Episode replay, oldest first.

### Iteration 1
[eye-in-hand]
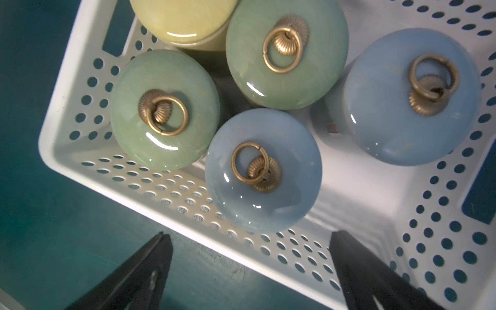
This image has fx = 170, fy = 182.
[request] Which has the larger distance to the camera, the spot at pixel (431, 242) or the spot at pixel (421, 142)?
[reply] The spot at pixel (431, 242).
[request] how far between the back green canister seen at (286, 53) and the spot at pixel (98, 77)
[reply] 14.4 cm.
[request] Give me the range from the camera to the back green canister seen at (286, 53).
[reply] 10.6 cm.

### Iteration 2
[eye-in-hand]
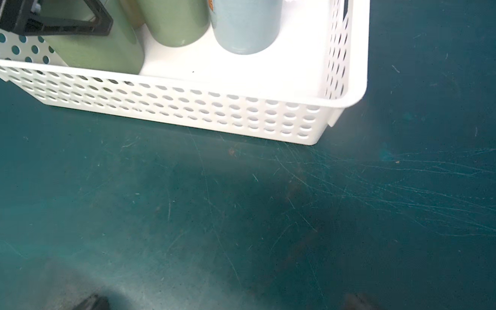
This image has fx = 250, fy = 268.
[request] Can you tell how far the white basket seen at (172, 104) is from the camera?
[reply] 23.0 cm.
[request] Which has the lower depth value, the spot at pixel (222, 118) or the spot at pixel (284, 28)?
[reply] The spot at pixel (222, 118).
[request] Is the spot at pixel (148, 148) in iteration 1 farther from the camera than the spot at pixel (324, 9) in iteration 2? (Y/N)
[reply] N.
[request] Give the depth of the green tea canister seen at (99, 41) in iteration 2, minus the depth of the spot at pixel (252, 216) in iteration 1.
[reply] 12.6 cm.
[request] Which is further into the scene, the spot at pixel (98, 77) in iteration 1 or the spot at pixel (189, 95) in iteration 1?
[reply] The spot at pixel (98, 77) in iteration 1.
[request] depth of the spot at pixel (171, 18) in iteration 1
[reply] 11.3 cm.
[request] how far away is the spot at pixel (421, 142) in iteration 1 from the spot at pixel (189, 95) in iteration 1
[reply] 14.7 cm.
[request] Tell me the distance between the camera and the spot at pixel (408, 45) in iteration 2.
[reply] 30.9 cm.
